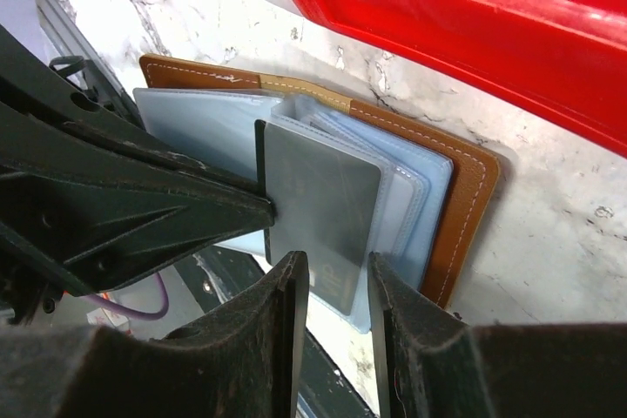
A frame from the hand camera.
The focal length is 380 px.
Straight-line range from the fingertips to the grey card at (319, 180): 32 mm.
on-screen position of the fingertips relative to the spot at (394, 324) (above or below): Above.
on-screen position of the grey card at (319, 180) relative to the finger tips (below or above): Above.
